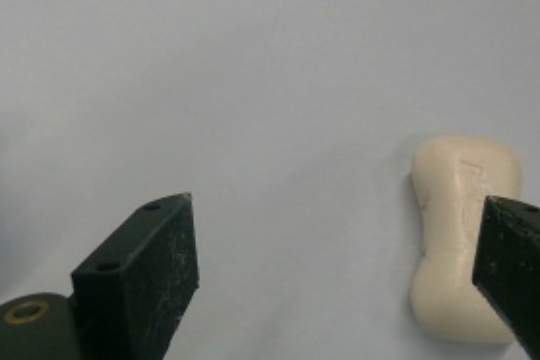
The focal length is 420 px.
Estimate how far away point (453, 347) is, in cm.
18.6
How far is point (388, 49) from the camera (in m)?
0.232
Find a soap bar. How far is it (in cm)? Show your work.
Pixel: (465, 167)
Endpoints: (464, 339), (467, 138)
Size in the image = sqrt((467 - 464)**2 + (339 - 138)**2) = 201 px
Real size ~ 8.5 cm
Depth = focal length * real size / size in the image = 420 * 8.5 / 201 = 17.8 cm
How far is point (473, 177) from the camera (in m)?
0.175
